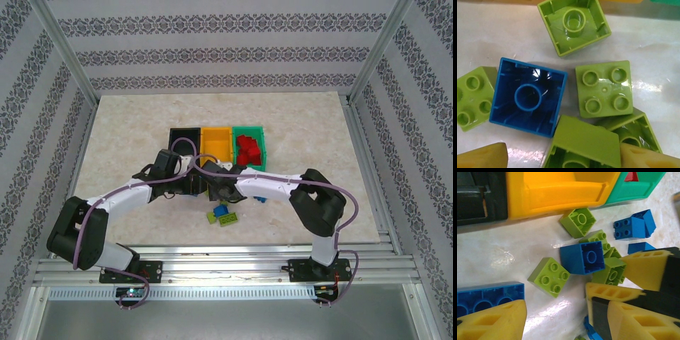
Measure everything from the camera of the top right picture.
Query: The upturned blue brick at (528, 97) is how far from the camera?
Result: 3.7 inches
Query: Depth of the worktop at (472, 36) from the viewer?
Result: 4.6 inches
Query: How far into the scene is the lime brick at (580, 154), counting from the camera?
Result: 2.9 inches
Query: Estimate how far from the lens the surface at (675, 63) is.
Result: 4.7 inches
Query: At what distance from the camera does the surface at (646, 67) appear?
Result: 4.7 inches
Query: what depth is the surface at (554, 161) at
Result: 3.5 inches
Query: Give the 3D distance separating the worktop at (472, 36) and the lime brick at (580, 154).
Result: 4.2 inches
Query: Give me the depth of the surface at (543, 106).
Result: 3.9 inches
